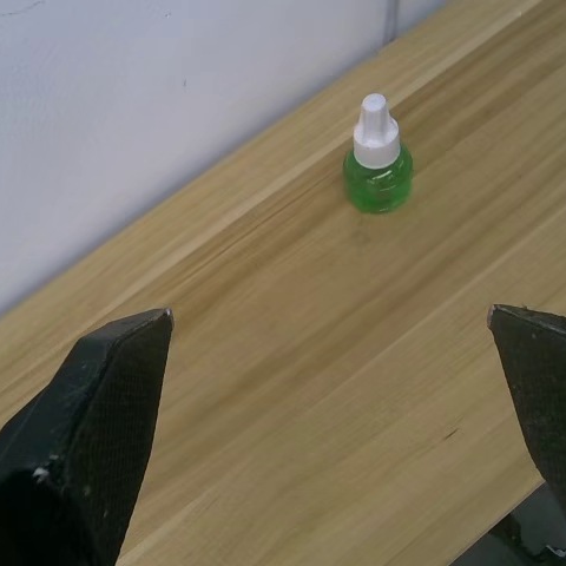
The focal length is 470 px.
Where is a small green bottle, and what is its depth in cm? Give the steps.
Position in the image: (380, 164)
Edge pixels: (348, 153), (409, 153)
Size in the image = 409 − 348 = 61 px
Actual size ≈ 3.9 cm
Distance = focal length × actual size / size in the image = 470 × 3.9 / 61 = 30.0 cm
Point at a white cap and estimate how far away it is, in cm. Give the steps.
Position in the image: (377, 130)
Edge pixels: (377, 94), (377, 168)
Size in the image = 168 − 94 = 74 px
Actual size ≈ 4.3 cm
Distance = focal length × actual size / size in the image = 470 × 4.3 / 74 = 27.3 cm
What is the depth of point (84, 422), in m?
0.061
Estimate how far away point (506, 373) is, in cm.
9.4
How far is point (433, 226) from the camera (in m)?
0.311
